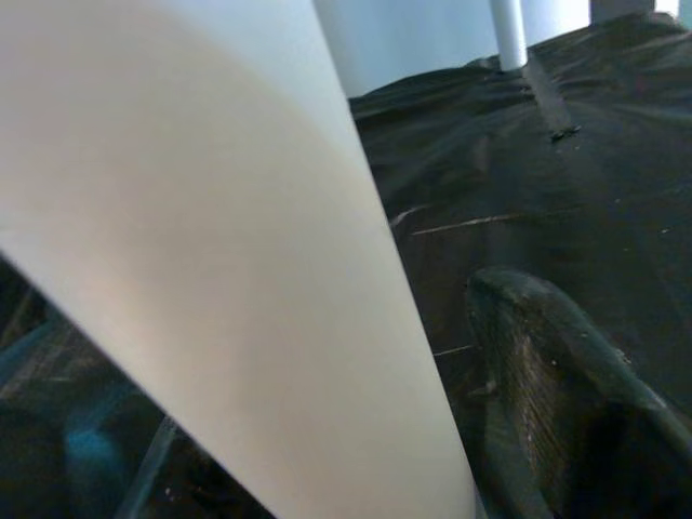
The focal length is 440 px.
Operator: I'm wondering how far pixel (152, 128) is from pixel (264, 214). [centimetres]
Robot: 1.7
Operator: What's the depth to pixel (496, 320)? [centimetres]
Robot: 7.4
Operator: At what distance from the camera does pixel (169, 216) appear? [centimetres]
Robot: 5.0
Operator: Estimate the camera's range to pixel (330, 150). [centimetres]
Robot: 5.4
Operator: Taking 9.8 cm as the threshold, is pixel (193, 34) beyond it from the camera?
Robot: no
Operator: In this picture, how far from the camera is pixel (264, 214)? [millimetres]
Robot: 57
